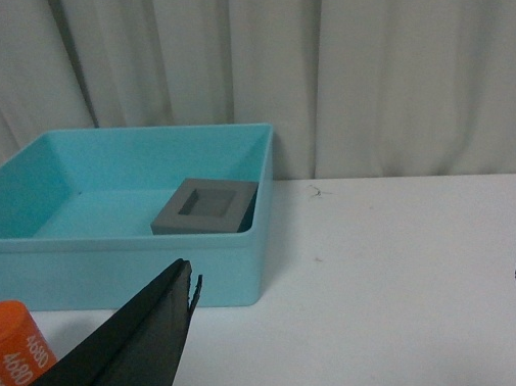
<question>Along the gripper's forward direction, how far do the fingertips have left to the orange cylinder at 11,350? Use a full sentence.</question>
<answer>Projected onto the approach axis, the distance from the fingertips to the orange cylinder at 11,350 comes to 11.7 centimeters.</answer>
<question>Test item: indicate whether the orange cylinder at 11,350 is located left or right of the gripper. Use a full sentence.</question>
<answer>Relative to my fingers, the orange cylinder at 11,350 is on my left.</answer>
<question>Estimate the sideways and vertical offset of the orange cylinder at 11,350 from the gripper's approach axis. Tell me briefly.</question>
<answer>The gripper should go 22.9 centimeters left and 19.7 centimeters down.</answer>
